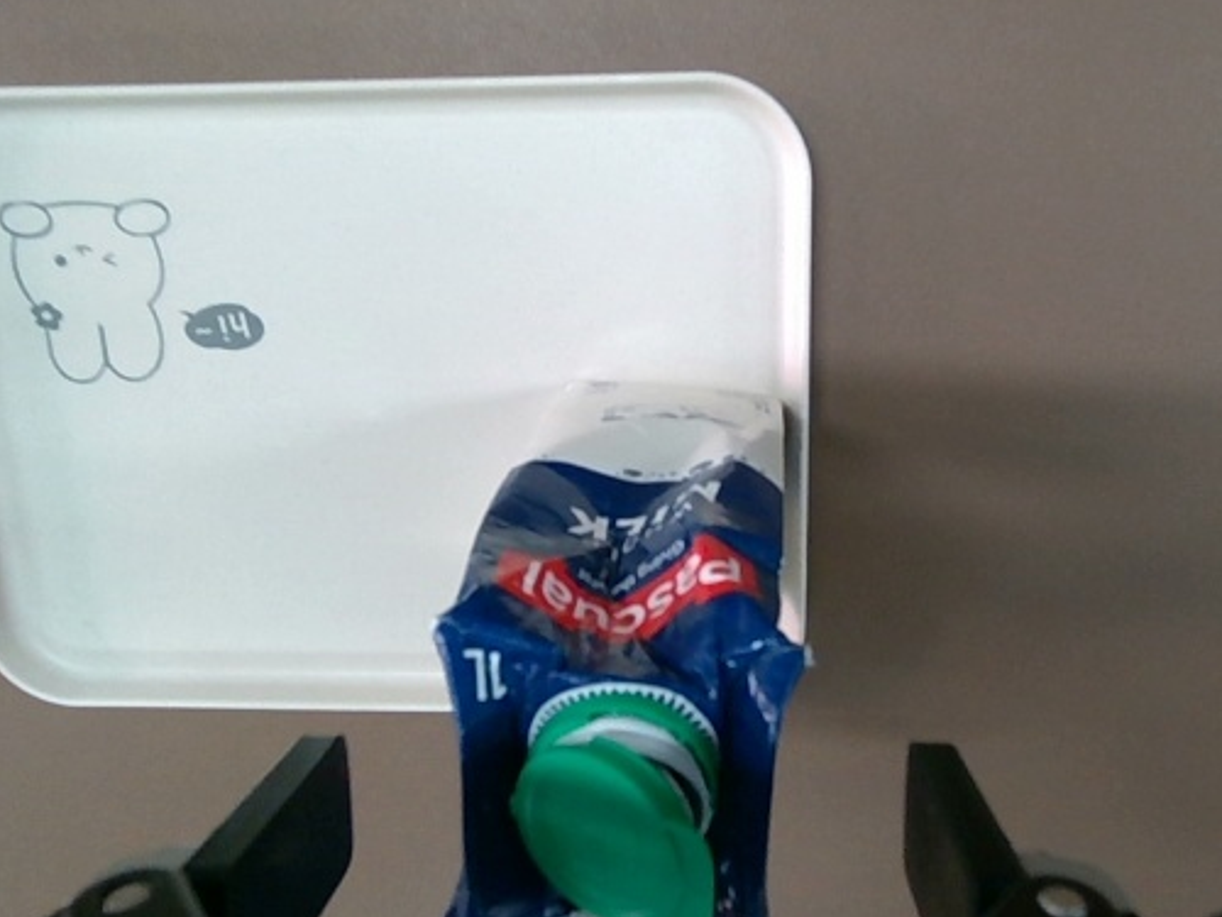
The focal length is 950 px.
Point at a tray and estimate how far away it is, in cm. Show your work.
Location: (353, 468)
Opposite edges: (357, 80), (371, 711)
Apparent size = sqrt((371 - 357)^2 + (711 - 80)^2) = 631 px
Physical size: about 22.6 cm
Distance = focal length * physical size / apparent size = 950 * 22.6 / 631 = 34.0 cm
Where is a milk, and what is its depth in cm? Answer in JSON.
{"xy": [621, 592], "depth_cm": 16.7}
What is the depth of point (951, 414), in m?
0.329
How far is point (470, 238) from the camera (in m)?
0.317
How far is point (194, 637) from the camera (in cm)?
35.7
